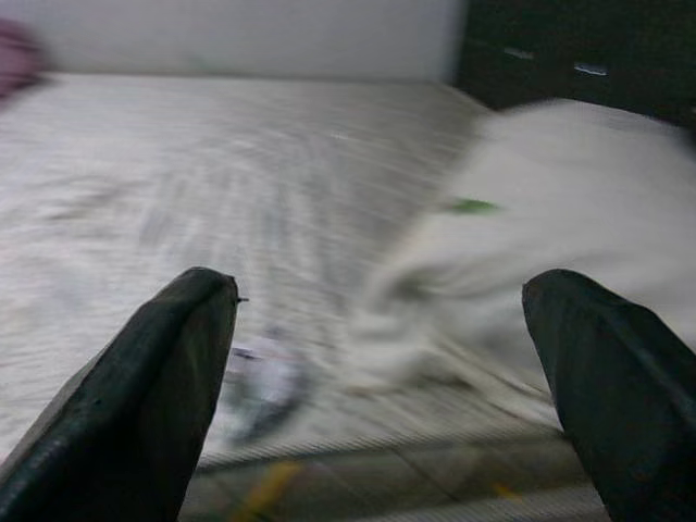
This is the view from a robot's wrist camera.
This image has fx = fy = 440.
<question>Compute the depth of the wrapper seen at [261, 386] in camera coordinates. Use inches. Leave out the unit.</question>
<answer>15.1</answer>
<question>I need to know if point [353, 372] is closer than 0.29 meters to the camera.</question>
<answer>No</answer>
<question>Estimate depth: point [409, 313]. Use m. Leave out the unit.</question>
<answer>0.409</answer>
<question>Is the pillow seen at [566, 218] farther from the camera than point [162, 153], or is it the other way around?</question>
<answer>point [162, 153]</answer>
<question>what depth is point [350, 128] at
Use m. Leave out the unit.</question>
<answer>1.007</answer>
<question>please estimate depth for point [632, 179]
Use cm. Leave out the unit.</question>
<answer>41.5</answer>
